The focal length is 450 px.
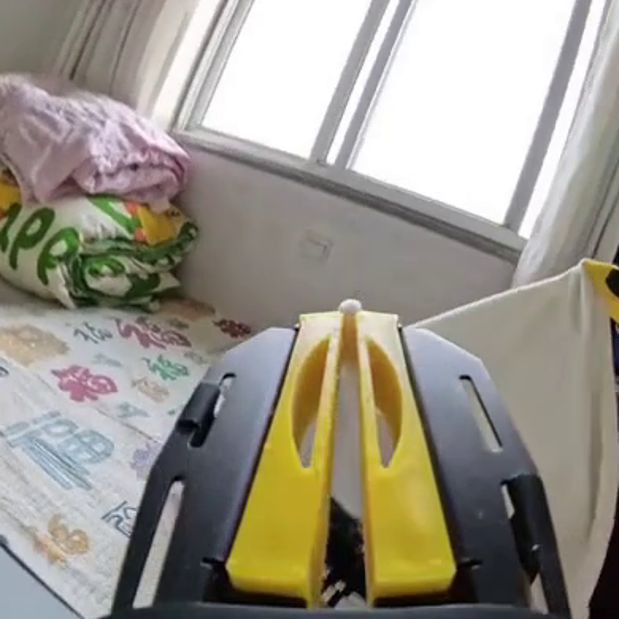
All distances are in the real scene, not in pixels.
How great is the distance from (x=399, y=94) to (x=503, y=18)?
0.686 meters

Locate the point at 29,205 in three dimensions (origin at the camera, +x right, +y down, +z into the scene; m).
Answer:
(-1.038, -0.377, 1.449)

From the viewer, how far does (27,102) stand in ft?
4.963

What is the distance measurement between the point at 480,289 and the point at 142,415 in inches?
50.92

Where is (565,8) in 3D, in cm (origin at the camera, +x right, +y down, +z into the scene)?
(125.8, -151.6, 169.9)

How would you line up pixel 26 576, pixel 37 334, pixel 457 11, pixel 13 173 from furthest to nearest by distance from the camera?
1. pixel 457 11
2. pixel 13 173
3. pixel 37 334
4. pixel 26 576

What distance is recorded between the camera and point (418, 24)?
1.980 m

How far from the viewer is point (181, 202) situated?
6.884 ft

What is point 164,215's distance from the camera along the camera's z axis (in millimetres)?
1924

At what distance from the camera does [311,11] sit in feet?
7.160

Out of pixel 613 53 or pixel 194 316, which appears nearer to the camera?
pixel 613 53

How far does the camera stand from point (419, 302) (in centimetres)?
179.3

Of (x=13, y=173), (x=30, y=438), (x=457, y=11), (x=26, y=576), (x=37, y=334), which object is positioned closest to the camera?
(x=26, y=576)

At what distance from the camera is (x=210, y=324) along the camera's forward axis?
1954 mm

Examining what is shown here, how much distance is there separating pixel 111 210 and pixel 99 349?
0.599 metres

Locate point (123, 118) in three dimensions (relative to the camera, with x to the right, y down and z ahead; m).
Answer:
(-0.794, -0.796, 1.698)

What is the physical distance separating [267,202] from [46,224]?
943mm

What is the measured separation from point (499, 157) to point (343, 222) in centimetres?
83.7

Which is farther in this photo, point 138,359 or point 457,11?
point 457,11

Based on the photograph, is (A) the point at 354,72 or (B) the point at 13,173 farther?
(A) the point at 354,72

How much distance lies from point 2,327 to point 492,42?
238.9 centimetres

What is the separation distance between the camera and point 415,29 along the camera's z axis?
1.989 m

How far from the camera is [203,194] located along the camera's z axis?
2059mm
